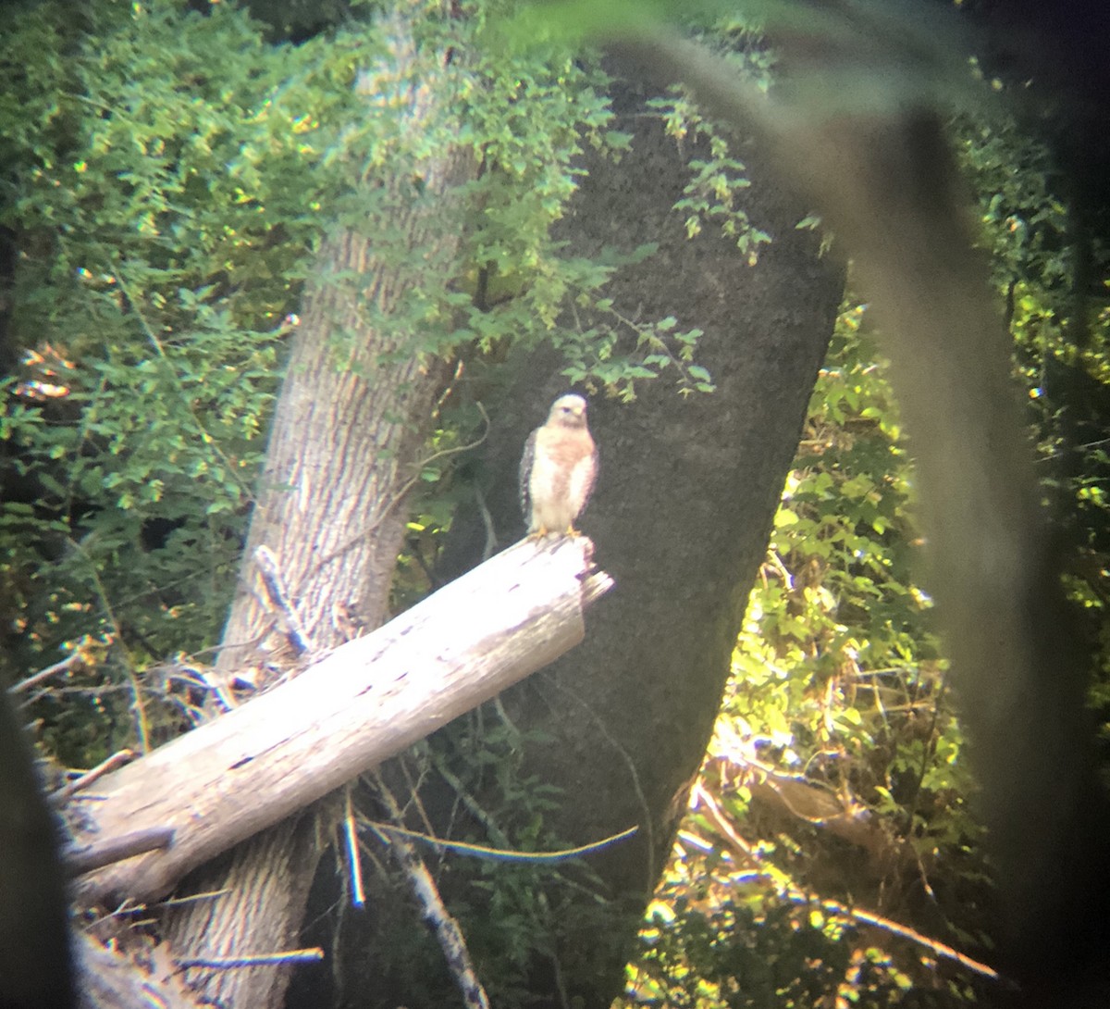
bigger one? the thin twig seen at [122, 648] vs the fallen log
The fallen log.
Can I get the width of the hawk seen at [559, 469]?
Roughly 0.22 m.
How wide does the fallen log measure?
Roughly 0.31 m.
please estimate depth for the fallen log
Roughly 3.33 m.
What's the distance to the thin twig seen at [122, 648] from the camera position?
Roughly 3.65 m.
